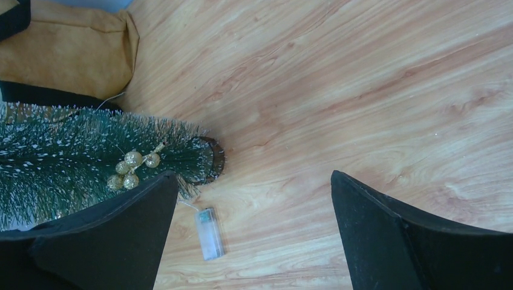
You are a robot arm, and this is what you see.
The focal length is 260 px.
Relative to my fingers, the glittery gold ball at (152, 162) is on my left.
Measured sideways from the fingers, the position of the tree is 14.9 cm left.
The Euclidean distance from the gripper fingertips to the gold glitter ball at (130, 179) is 13.6 cm.
The forward distance from the fingertips along the gripper's pointing direction to the tree is 5.3 cm.
